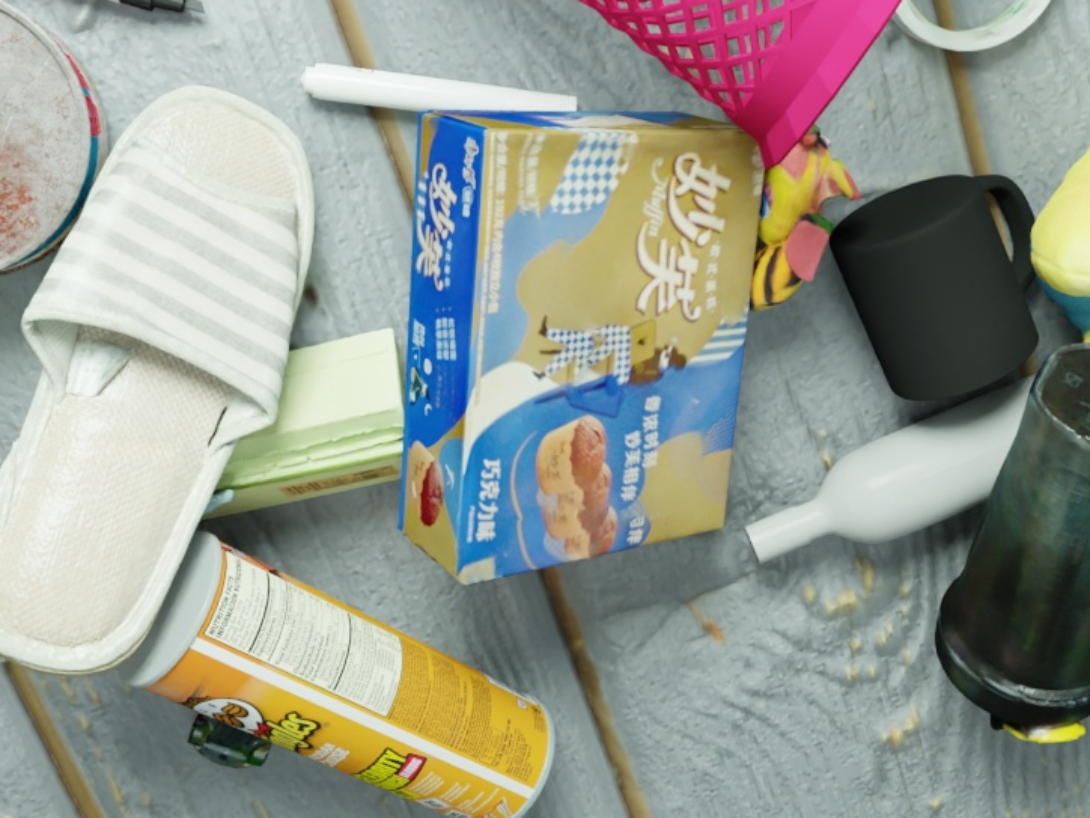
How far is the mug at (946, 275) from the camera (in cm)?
69.9
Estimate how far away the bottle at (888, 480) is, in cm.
73.4
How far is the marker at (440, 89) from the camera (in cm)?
66.7
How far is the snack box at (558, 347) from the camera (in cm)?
65.1
